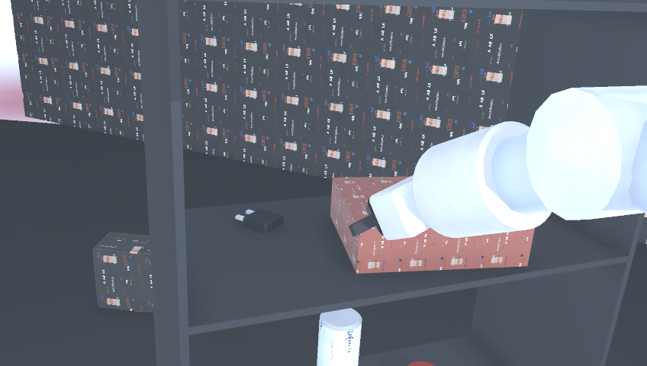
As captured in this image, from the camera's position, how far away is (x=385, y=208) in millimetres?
425

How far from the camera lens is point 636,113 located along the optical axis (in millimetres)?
276

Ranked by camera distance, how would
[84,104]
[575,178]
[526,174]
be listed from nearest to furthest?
[575,178], [526,174], [84,104]

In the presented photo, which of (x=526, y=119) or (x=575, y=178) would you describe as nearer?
(x=575, y=178)

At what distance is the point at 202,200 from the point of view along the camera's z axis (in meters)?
3.249

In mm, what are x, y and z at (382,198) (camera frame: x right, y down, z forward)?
(41, 11, 424)

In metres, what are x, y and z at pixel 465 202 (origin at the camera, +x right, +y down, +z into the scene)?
(0.087, 0.012, 0.371)

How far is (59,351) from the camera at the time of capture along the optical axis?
2000mm

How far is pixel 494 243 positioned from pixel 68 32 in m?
4.099

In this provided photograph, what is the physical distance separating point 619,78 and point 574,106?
543 mm

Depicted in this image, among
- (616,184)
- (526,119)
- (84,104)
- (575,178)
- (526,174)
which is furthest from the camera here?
(84,104)

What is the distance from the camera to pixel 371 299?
646 mm

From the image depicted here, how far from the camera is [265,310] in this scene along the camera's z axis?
2.007 ft

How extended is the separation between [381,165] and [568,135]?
125.86 inches

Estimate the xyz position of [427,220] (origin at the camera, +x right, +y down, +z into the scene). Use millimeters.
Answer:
(71, 26, 411)

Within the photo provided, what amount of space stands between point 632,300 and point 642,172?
8.401ft

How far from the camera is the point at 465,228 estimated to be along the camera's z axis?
39.1cm

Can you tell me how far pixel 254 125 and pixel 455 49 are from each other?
1.320m

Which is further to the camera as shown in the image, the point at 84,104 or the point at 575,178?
the point at 84,104

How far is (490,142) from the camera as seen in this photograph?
0.362 m

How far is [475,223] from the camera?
0.378 meters

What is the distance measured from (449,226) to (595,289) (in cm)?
53.0
